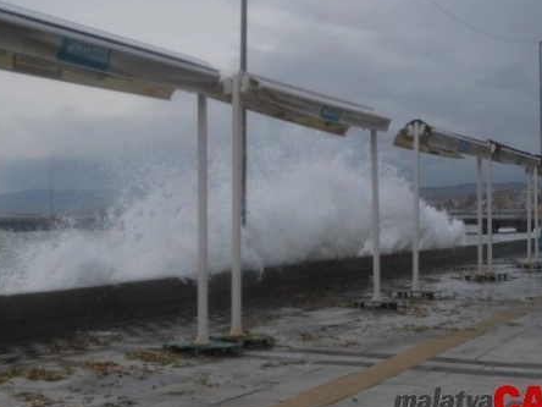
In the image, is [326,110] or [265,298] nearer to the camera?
[326,110]

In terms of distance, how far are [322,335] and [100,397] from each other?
4.23 metres

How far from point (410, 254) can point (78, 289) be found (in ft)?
44.3

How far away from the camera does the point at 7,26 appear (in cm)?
625

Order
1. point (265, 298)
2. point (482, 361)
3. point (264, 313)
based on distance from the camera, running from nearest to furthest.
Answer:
point (482, 361), point (264, 313), point (265, 298)

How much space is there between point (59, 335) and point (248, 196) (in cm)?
1356

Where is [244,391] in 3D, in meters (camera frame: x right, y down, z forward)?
(-0.22, 1.54, 7.00)

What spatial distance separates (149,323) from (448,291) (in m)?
6.95

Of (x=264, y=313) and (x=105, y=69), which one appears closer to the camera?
(x=105, y=69)

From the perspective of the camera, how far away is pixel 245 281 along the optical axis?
15030 mm

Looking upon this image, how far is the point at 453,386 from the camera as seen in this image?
281 inches

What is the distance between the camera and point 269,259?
1938 cm

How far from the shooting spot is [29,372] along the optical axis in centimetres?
774

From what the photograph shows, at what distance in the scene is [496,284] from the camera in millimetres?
18384

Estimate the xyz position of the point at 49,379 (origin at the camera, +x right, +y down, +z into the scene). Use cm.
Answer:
(-197, 156, 748)

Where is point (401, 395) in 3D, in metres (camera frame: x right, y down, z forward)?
(1.02, 1.51, 6.78)

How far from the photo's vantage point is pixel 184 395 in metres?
6.85

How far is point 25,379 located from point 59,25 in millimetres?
3110

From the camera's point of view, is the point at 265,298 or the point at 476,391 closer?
the point at 476,391

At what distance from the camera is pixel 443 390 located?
22.9 feet

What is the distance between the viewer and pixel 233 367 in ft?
26.9

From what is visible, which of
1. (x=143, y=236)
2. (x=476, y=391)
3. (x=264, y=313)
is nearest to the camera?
(x=476, y=391)

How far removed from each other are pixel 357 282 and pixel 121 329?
8879mm
